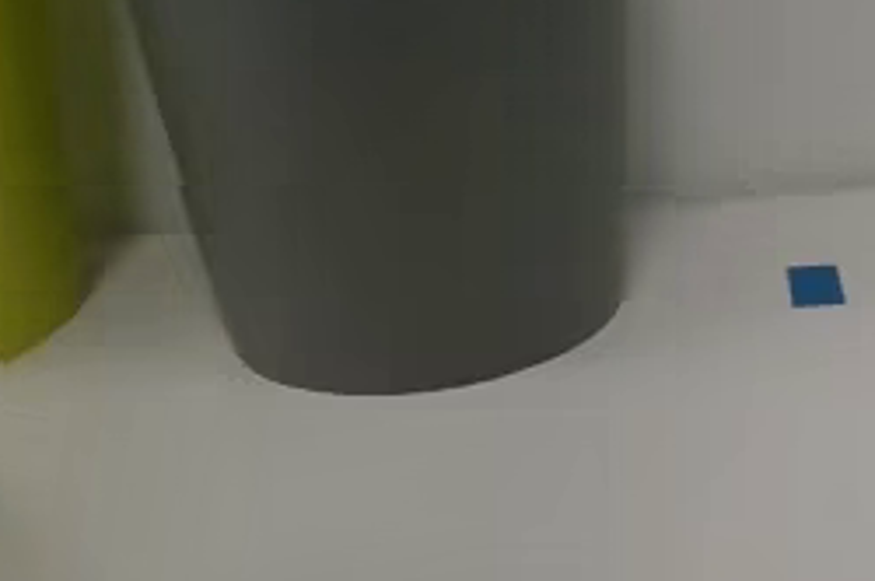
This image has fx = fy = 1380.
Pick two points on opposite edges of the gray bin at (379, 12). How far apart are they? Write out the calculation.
Real size ≈ 16.0 cm
Edges: (152, 66), (622, 12)
Size in pixels = √((622 - 152)² + (66 - 12)²) = 473 px
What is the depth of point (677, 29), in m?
0.594
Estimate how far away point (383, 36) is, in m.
0.422
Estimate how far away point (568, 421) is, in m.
0.437
